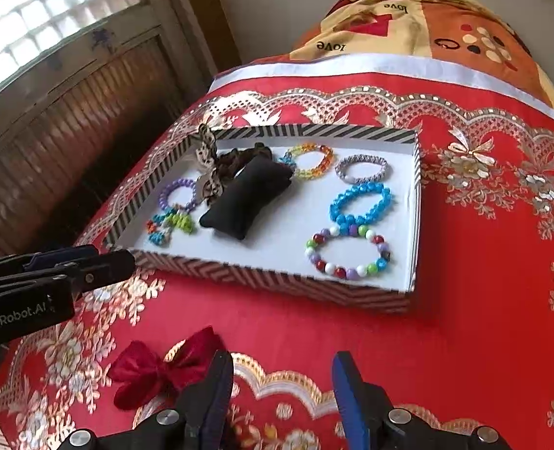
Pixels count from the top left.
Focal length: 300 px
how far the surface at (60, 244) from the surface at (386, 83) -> 65.1 cm
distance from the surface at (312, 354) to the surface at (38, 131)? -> 59.0 cm
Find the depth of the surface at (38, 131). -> 41.6 cm
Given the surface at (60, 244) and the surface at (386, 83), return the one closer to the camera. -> The surface at (386, 83)
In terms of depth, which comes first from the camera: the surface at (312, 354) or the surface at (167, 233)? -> The surface at (312, 354)
